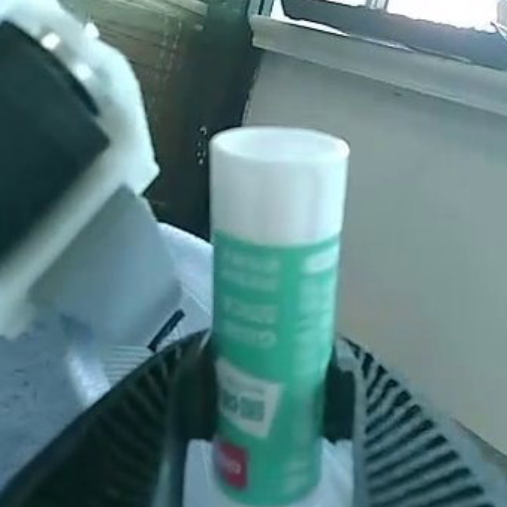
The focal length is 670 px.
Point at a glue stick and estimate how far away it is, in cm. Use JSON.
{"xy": [280, 178], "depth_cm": 10.4}
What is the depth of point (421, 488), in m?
0.088
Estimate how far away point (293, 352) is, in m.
0.115
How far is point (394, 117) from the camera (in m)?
0.663
